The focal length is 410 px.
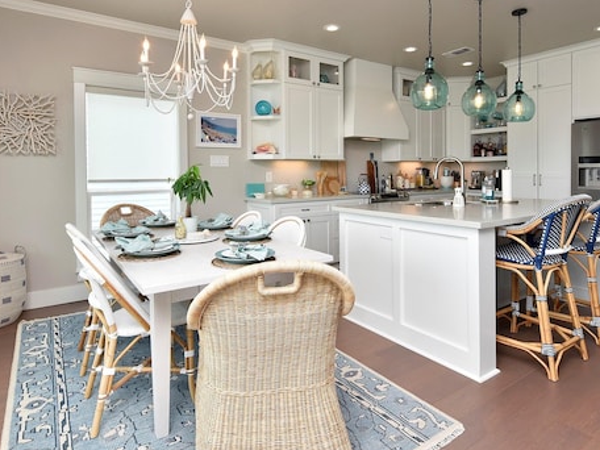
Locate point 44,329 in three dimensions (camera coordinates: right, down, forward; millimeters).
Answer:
(-1855, 751, 2949)

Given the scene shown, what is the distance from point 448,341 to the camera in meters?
2.49

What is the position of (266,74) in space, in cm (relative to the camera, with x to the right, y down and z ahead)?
(-37, -166, 440)

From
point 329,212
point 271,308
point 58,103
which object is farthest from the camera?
point 329,212

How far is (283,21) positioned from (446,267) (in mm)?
2705

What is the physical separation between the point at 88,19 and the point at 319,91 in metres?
2.47

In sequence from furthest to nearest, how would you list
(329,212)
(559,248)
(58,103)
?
(329,212) > (58,103) > (559,248)

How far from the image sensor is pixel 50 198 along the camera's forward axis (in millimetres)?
3458

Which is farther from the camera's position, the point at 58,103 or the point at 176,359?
the point at 58,103

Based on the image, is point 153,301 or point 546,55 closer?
point 153,301

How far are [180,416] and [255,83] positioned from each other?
3.49 meters

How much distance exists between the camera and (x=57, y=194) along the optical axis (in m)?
3.48

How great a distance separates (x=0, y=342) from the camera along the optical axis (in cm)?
274

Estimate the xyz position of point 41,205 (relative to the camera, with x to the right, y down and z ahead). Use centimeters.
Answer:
(-221, -17, 342)

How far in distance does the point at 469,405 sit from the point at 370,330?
994mm

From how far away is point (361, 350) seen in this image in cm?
267

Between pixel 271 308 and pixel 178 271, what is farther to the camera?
pixel 178 271

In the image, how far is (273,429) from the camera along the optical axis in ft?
4.32

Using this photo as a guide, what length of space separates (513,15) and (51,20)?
13.3 ft

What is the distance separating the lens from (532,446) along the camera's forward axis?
177 centimetres

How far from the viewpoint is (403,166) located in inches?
247

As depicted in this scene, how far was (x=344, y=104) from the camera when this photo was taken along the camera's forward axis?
5.09 m

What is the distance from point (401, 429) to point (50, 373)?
191 cm
